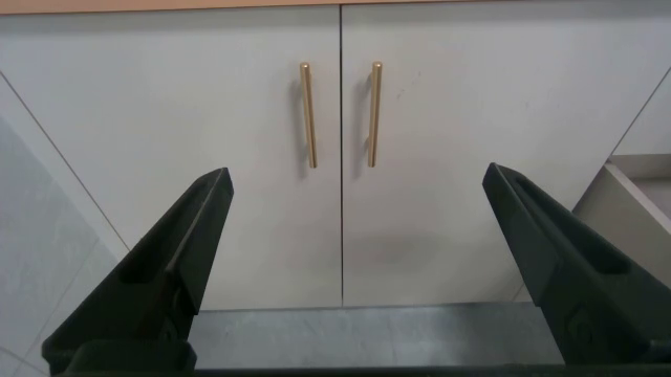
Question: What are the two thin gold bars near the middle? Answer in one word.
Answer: Handles

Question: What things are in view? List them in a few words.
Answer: White cabinet doors, gold handles, grey floor, black gripper fingers

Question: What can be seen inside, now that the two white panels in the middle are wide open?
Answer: The two white panels are closed, so nothing inside can be seen.

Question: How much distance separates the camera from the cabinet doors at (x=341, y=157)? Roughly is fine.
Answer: 44 centimeters

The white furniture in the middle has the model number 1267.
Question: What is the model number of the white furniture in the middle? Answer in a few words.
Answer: Model number 1267

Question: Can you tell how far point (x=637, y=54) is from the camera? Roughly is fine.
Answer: 35 centimeters

